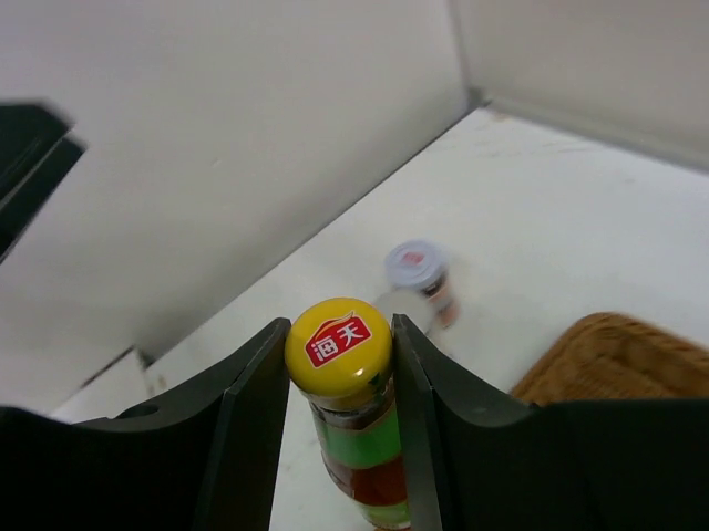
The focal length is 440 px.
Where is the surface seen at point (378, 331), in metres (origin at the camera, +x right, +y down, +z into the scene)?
(0.006, 0.018, 0.127)

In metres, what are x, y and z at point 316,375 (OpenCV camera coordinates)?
(-0.011, 0.029, 0.119)

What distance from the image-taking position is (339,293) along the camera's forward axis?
597mm

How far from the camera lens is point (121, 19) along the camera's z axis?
47.7cm

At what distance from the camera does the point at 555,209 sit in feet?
1.796

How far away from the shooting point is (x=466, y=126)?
728 mm

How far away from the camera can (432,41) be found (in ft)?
2.372

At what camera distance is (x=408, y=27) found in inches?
26.96

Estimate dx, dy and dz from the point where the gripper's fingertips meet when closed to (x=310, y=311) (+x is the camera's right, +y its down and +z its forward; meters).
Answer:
(-0.009, -0.006, -0.013)

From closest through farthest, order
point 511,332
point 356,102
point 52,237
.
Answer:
point 511,332
point 52,237
point 356,102

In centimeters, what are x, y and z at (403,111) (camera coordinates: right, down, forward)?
(8.3, -27.6, 75.9)

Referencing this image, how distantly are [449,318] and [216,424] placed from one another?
43.8cm

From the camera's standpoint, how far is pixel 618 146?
1.882ft

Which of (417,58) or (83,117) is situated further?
(417,58)

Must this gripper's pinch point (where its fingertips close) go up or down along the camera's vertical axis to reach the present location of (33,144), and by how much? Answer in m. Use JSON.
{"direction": "up", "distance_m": 0.063}

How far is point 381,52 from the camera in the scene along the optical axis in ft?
2.231

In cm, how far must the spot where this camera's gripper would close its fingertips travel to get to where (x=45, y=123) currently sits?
12.7

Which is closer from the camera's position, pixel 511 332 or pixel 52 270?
pixel 511 332

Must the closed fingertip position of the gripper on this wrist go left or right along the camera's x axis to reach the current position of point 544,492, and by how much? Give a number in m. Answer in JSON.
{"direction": "right", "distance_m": 0.020}

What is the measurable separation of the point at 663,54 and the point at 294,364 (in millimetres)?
576

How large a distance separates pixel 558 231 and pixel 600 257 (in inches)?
2.36

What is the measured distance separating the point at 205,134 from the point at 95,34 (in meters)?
0.161

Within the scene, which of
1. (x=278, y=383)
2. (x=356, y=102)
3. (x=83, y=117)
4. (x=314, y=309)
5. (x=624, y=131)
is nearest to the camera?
(x=278, y=383)

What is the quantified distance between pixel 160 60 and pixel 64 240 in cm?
25.7

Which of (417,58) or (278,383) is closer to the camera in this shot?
(278,383)

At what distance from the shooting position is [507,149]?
653 mm

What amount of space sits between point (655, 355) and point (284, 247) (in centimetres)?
55.5
